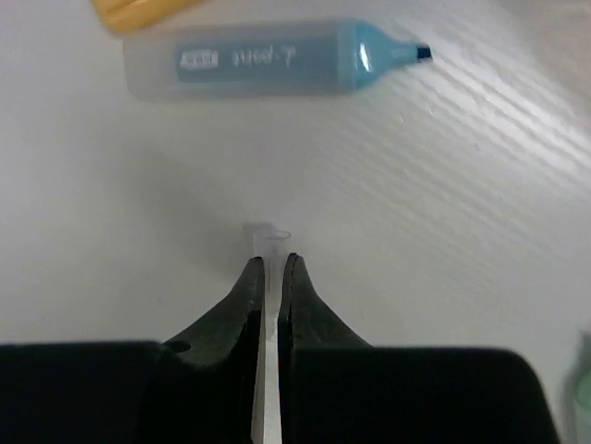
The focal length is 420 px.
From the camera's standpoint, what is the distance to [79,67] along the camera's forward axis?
148mm

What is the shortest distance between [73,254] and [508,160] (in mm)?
171

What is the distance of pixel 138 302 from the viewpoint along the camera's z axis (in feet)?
0.558

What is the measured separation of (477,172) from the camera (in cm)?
15.1

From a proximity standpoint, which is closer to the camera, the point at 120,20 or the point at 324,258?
the point at 120,20

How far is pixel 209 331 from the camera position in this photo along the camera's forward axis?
0.271 feet

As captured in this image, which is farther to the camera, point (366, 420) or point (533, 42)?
point (533, 42)

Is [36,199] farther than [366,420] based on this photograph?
Yes

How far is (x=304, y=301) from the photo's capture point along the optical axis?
0.331 ft

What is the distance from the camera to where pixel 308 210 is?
15.8 cm

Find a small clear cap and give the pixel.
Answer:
(267,237)

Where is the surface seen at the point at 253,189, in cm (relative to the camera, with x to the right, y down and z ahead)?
(-1.6, -1.2, 15.7)

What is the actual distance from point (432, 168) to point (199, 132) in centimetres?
8.7

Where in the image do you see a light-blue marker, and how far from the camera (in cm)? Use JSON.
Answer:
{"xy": [270, 58], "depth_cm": 13.3}

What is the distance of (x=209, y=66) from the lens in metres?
0.135

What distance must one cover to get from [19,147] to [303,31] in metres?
0.116

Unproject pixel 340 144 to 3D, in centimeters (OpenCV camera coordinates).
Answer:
(1.6, -2.8, 15.1)

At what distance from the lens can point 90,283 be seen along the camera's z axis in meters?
0.169

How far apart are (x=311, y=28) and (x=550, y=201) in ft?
0.350
